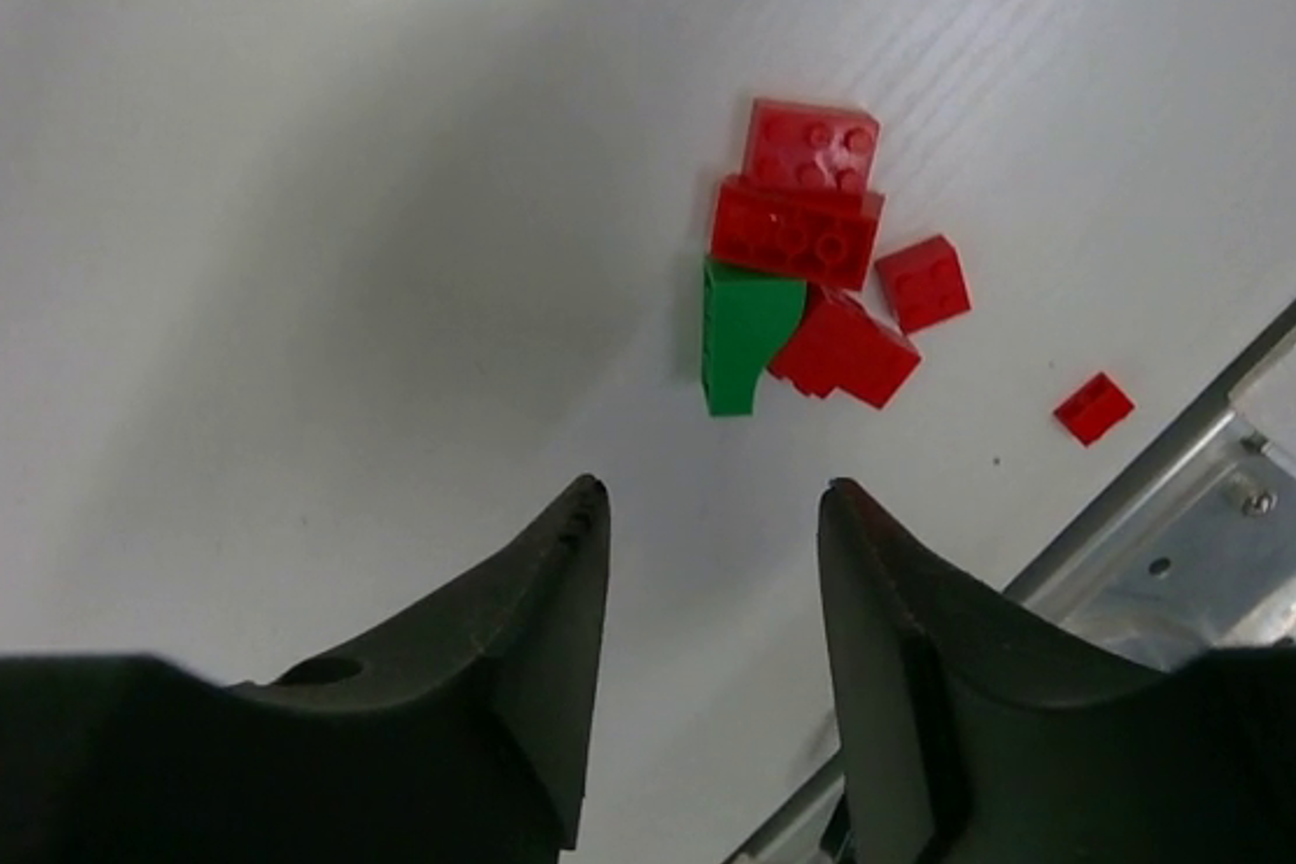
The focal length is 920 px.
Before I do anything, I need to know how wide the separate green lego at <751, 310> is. About 1.7cm.
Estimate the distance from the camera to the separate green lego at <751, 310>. About 18.5cm.
